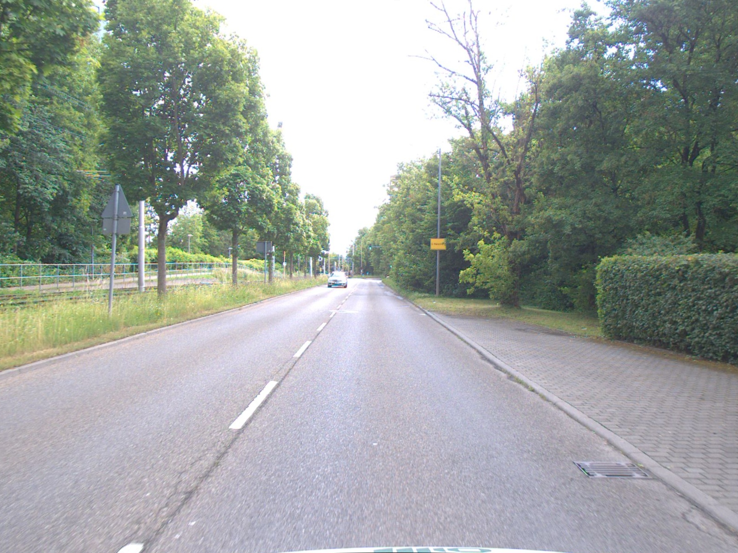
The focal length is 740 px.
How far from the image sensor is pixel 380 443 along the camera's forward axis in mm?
6781

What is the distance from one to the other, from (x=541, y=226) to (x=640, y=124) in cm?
402

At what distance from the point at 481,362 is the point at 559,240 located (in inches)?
476

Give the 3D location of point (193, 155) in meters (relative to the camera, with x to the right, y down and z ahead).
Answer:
(-5.87, -3.88, 25.13)

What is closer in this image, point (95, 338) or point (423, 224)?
point (95, 338)

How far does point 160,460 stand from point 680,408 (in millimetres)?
5853

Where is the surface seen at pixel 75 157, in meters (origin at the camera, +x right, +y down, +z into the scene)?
(-17.46, -6.73, 44.87)

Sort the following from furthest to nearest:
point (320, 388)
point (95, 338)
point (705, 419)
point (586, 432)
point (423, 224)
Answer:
point (423, 224) → point (95, 338) → point (320, 388) → point (705, 419) → point (586, 432)

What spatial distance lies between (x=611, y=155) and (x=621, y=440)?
17.8m

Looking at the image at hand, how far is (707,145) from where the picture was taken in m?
20.8

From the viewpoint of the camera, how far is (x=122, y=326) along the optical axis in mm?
16653

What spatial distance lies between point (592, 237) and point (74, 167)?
33.1m

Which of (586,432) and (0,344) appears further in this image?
(0,344)

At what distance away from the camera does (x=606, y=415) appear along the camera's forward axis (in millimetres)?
8063

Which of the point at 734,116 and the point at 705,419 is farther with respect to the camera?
the point at 734,116

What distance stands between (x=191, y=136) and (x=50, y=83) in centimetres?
973

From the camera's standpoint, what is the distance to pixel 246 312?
87.8 feet

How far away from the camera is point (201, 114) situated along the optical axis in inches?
853

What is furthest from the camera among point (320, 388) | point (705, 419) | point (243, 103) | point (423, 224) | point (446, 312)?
point (423, 224)

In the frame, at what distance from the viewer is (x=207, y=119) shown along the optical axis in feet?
69.9

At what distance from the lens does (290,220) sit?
48.3 meters

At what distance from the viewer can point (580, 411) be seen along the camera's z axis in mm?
8326

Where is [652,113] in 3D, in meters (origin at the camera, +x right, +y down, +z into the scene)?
(8.08, -4.44, 20.94)
